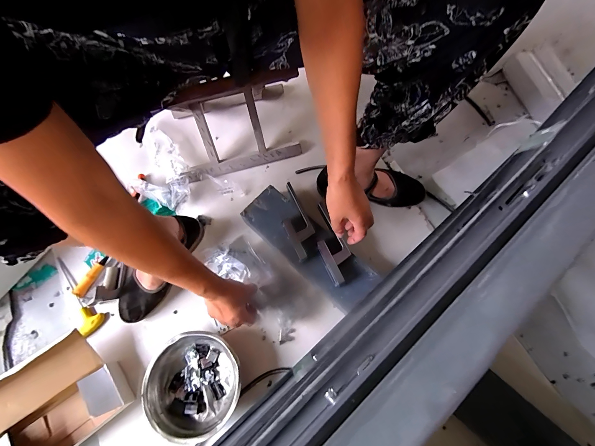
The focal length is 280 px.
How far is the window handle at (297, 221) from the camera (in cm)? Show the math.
Edges: (288, 182), (301, 261)
True span: about 17.3 cm
Span in pixels = sqrt((301 - 288)^2 + (261 - 182)^2) = 80 px
Distance = focal length * true span / span in pixels = 280 * 17.3 / 80 = 60.5 cm
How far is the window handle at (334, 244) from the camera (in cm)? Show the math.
Edges: (319, 202), (339, 286)
True span: about 18.1 cm
Span in pixels = sqrt((339 - 319)^2 + (286 - 202)^2) = 86 px
Distance = focal length * true span / span in pixels = 280 * 18.1 / 86 = 58.9 cm
